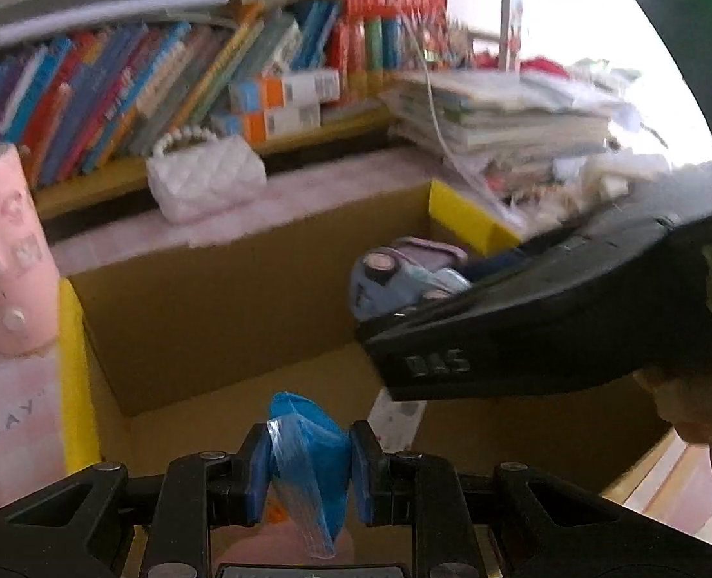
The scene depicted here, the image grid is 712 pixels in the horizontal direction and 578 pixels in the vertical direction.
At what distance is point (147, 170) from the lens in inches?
19.29

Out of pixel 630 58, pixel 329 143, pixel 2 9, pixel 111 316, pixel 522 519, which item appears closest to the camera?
pixel 522 519

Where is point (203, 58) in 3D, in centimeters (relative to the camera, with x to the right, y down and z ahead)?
(-19.0, -30.3, 55.1)

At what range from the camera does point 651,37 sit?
1.446 m

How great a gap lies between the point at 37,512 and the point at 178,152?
1.661ft

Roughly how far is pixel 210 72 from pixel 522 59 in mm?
586

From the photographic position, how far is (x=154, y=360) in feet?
0.878

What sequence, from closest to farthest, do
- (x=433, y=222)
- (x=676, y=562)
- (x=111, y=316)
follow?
1. (x=676, y=562)
2. (x=111, y=316)
3. (x=433, y=222)

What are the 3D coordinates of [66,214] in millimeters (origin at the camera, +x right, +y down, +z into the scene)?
(-348, -96, 502)

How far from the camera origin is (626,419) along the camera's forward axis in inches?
8.06

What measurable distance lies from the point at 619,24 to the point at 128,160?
1.618m

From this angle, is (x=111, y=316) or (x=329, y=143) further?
(x=329, y=143)

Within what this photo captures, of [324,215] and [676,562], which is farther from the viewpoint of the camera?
[324,215]

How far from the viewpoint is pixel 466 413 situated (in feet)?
0.975

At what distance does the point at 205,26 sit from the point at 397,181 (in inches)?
12.62

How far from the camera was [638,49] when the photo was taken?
4.693 ft

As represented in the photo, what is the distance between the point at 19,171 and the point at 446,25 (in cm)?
68.7

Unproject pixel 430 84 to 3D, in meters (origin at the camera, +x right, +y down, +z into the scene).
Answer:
(0.094, -0.251, 0.550)

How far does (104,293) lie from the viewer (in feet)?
0.754

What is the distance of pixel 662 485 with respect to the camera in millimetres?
244

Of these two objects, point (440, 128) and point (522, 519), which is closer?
point (522, 519)

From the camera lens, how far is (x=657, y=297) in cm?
7.5

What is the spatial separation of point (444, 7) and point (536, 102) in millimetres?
347
